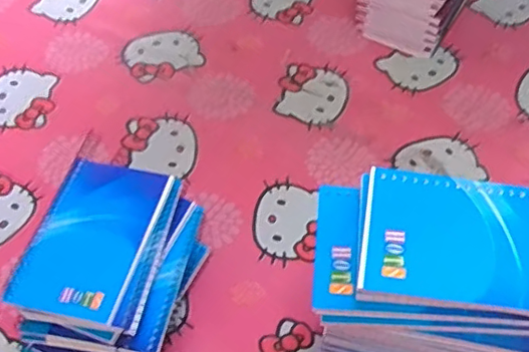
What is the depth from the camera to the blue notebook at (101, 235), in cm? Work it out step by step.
Edges: (118, 166), (65, 327)
True size across the view ≈ 12.8 cm
Size in the image = sqrt((118 - 65)^2 + (327 - 166)^2) = 169 px
Focal length ≈ 590 px
Depth = focal length * true size / size in the image = 590 * 12.8 / 169 = 44.7 cm
